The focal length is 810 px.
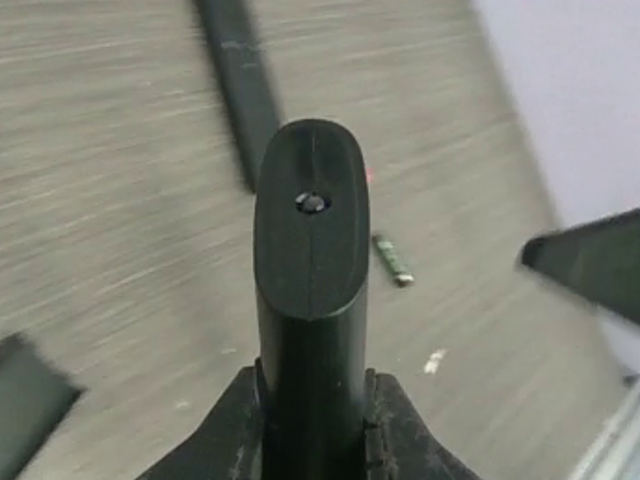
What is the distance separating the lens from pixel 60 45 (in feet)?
1.36

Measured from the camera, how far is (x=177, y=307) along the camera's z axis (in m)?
0.42

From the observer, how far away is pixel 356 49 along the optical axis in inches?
23.99

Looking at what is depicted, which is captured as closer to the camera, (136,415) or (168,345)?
(136,415)

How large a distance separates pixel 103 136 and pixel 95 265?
7.0 cm

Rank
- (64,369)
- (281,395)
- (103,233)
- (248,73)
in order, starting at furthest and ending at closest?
(248,73), (103,233), (64,369), (281,395)

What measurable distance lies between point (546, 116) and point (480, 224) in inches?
7.03

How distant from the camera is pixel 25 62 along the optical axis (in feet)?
1.30

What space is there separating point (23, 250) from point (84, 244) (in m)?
0.03

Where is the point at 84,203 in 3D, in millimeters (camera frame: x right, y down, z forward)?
(-115, -17, 396)

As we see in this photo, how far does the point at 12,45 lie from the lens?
39.3 centimetres

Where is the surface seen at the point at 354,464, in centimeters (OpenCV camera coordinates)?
(0.5, 3.2, 11.2)

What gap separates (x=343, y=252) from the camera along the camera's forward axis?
10.1 centimetres

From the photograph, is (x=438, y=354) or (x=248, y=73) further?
(x=438, y=354)

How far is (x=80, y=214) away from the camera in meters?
0.39

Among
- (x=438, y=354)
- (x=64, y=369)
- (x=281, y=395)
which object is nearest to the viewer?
(x=281, y=395)

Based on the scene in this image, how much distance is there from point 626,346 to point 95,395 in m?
0.60

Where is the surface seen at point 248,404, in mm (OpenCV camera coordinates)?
(-11, 25, 122)

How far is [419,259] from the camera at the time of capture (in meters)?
0.59

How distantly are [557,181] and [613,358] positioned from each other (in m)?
0.18

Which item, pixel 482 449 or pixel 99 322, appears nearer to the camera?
pixel 99 322

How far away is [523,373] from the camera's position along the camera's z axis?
652mm

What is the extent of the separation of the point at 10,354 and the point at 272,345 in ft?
0.90
